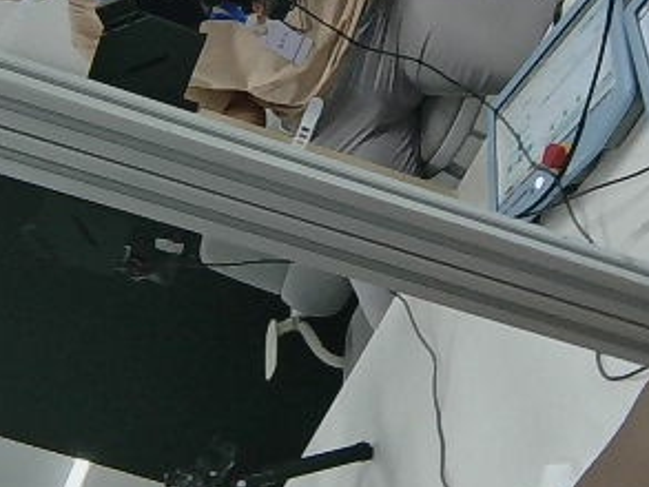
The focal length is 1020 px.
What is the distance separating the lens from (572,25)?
119.1 cm

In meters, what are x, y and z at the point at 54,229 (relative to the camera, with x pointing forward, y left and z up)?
(1.394, 0.365, 0.020)

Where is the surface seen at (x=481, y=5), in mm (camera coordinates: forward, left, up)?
(1501, -235, 355)

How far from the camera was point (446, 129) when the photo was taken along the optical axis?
172.1cm

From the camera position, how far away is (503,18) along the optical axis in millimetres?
1463

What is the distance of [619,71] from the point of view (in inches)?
41.92

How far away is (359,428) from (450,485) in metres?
0.350

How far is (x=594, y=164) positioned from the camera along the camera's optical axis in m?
1.112

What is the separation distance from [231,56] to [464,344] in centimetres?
69.7

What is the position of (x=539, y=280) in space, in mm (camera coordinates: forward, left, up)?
(645, -135, -23)

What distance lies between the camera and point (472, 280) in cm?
64.1

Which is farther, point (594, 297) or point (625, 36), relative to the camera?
point (625, 36)

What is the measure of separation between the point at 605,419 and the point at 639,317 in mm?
341

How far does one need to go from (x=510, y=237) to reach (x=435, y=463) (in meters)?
0.733

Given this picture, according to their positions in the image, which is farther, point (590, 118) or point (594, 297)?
point (590, 118)

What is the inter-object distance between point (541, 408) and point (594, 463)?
1.030ft

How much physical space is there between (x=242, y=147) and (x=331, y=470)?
3.768 ft

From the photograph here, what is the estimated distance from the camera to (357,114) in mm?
1751

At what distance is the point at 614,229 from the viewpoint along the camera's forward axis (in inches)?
41.45

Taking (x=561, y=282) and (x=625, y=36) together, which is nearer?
(x=561, y=282)

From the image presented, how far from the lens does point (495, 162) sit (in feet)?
4.268
